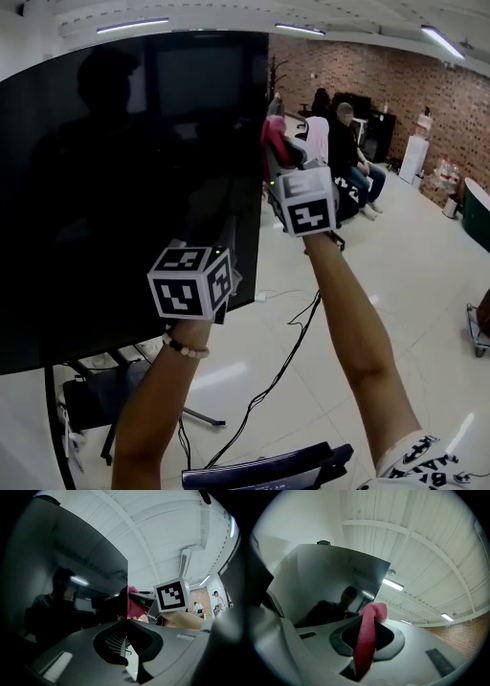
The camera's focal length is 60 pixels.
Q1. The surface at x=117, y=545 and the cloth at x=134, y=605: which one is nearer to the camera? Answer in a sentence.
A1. The cloth at x=134, y=605 is closer to the camera.

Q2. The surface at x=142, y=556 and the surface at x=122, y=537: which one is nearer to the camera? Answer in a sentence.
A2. The surface at x=122, y=537 is closer to the camera.

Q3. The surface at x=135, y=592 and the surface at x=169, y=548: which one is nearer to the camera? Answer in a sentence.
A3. The surface at x=135, y=592 is closer to the camera.

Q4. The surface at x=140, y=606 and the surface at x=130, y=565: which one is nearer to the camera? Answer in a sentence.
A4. The surface at x=140, y=606 is closer to the camera.

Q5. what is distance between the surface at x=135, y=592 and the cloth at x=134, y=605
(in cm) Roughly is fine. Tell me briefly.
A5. Roughly 5 centimetres in a straight line.

